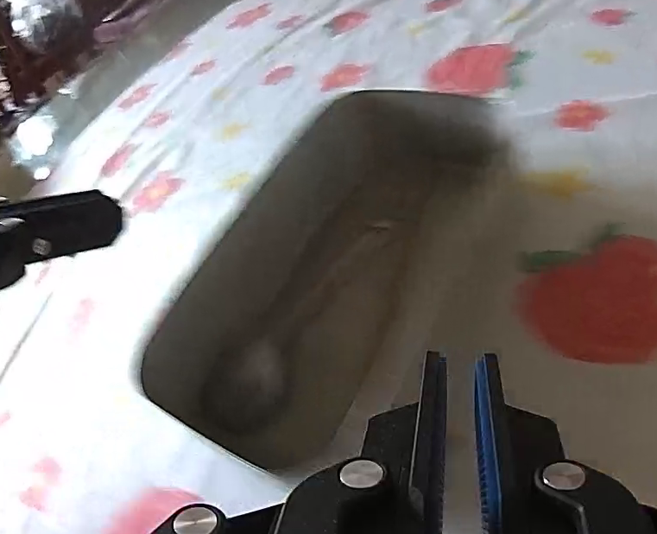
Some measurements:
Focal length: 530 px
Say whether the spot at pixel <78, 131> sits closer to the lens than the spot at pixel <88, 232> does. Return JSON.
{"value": false}
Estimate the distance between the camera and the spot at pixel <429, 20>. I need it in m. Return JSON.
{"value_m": 0.456}
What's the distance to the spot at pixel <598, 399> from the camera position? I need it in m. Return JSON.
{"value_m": 0.194}
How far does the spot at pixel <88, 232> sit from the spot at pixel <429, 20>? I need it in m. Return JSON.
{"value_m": 0.395}
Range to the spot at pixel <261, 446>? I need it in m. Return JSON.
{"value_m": 0.242}
